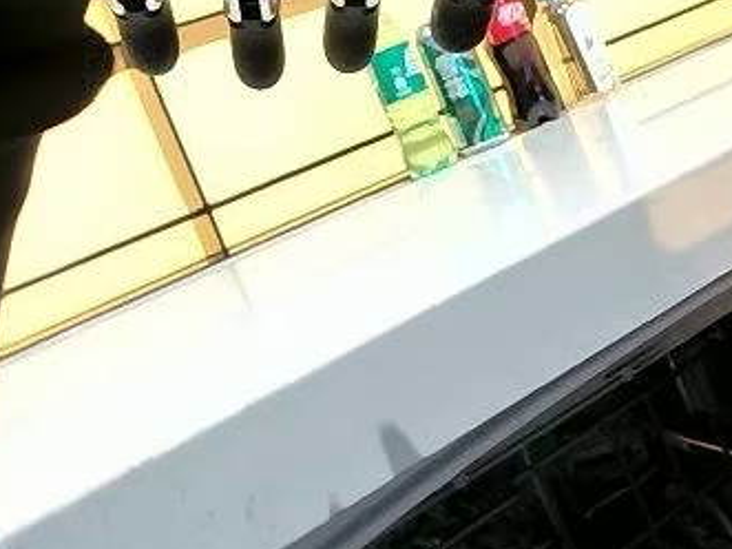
Operator: In terms of distance to the camera, which is greater: the point at 140,244 or the point at 162,490?
(A) the point at 162,490
(B) the point at 140,244
Robot: (B) the point at 140,244
Operator: How far away from the viewer does the point at 498,54 sit?
(A) 34.5 in
(B) 128.7 in
(C) 66.6 in
(D) 248.6 in
Robot: (A) 34.5 in
Operator: Pick the nearer of the point at 476,419 and the point at 231,204.
(A) the point at 476,419
(B) the point at 231,204
Robot: (A) the point at 476,419
Operator: depth check: the point at 116,5 vs the point at 399,76, which is farther
(A) the point at 116,5
(B) the point at 399,76
Robot: (B) the point at 399,76
Operator: what's the real distance the point at 399,76 to the point at 116,5
(A) 26.7 in
(B) 49.1 in
Robot: (A) 26.7 in
